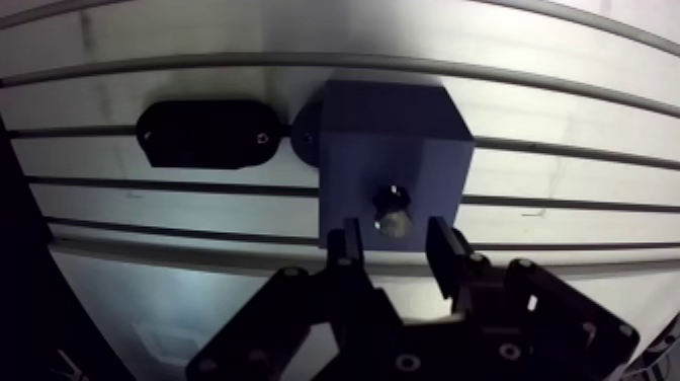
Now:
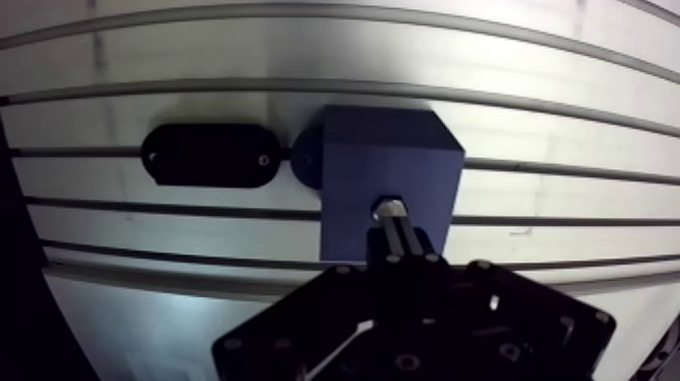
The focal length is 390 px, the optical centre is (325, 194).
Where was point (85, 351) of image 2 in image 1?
[95, 321]
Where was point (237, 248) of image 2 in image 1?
[239, 224]
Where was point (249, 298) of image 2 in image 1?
[256, 273]
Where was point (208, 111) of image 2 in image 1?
[203, 88]
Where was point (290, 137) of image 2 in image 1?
[291, 113]
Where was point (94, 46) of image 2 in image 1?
[82, 24]
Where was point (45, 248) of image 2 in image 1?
[49, 225]
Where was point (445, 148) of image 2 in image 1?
[454, 138]
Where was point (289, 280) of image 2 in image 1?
[296, 254]
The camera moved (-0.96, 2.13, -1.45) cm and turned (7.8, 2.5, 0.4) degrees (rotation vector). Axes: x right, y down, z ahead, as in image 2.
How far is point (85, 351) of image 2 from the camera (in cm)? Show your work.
Match in image 1: (95, 321)
Lens distortion: too large to triangulate
Estimated depth ~ 38.1 cm
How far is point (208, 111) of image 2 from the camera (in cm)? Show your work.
Match in image 1: (203, 88)
Lens distortion: too large to triangulate
Estimated depth ~ 25.6 cm
